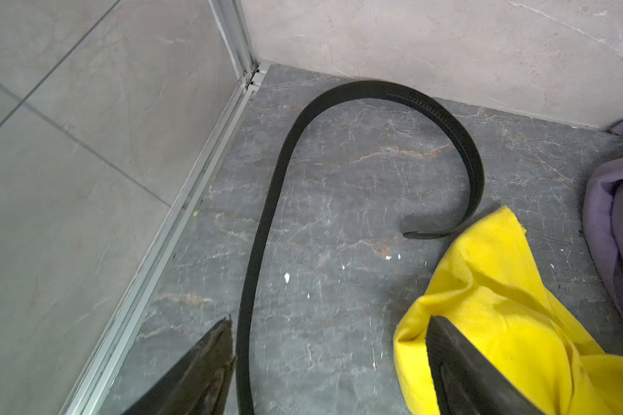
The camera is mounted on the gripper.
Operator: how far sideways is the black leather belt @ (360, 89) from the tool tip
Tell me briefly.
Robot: 4.9 cm right or so.
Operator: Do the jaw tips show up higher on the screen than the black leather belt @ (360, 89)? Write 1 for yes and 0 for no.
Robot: 0.
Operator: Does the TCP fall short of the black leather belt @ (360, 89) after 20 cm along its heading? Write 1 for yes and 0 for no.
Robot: 1
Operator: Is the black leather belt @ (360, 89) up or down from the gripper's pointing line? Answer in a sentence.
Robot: Shift up.
